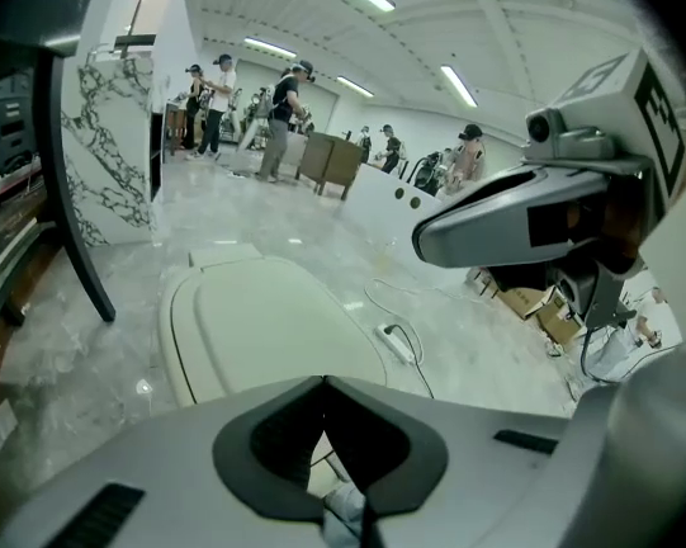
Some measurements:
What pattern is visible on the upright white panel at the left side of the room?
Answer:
Dark marble-like veining
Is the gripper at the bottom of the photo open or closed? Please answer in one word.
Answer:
Closed
Let me know the depth of the spot at [356, 312]. Report lengths in m.
Answer:
0.92 m
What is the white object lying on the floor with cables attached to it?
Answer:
It appears to be a power strip.
Guess how far the lid near [254, 331] is from the lens. Report lengths in m.
Answer:
0.18 m
please estimate depth for the spot at [483, 222]
Report lengths in m.
Answer:
0.07 m
Kindly provide the distance between the spot at [343, 164] and the lid near [254, 331]. Report lengths in m.
Answer:
2.70 m
